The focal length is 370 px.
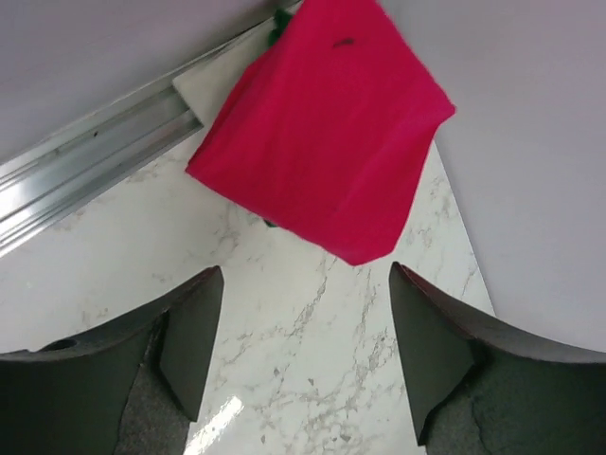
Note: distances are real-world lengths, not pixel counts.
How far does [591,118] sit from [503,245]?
273 mm

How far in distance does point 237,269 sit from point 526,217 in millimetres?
459

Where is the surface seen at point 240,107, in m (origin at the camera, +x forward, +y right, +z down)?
(0.289, -0.053, -0.095)

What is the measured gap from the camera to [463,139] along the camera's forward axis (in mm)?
572

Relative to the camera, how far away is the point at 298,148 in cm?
31.0

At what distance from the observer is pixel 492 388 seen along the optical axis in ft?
0.225

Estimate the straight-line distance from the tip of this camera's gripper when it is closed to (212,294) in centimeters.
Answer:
3.6

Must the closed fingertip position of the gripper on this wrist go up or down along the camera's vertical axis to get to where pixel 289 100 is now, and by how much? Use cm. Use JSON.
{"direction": "up", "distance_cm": 12.1}

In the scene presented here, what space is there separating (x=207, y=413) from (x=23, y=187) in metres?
0.294

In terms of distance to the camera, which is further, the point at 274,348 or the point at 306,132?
the point at 274,348

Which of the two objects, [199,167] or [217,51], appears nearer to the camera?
[199,167]

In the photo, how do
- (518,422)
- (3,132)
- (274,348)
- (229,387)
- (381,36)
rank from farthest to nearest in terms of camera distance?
1. (274,348)
2. (229,387)
3. (381,36)
4. (3,132)
5. (518,422)

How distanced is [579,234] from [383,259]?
0.940 feet

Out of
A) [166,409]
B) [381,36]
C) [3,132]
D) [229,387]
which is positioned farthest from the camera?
[229,387]

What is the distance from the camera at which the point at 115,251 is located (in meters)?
0.345

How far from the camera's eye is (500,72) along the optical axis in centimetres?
47.1

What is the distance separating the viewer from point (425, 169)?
0.599 meters

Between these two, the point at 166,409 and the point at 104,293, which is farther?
the point at 104,293

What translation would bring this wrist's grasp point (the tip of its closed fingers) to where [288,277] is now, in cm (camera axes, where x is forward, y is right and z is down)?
(31.4, -2.3, 4.1)

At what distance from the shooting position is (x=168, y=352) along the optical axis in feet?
0.311

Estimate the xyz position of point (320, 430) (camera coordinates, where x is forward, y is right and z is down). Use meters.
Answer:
(0.520, 0.017, 0.284)

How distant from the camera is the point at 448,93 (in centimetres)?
54.0

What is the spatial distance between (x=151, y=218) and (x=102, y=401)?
0.321 meters

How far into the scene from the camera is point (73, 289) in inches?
12.92

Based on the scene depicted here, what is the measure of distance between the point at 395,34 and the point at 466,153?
307mm

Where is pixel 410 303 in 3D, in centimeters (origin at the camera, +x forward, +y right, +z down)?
(12.4, 3.4, 2.5)

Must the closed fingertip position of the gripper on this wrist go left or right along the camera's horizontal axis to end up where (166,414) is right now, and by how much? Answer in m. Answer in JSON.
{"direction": "left", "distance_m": 0.035}
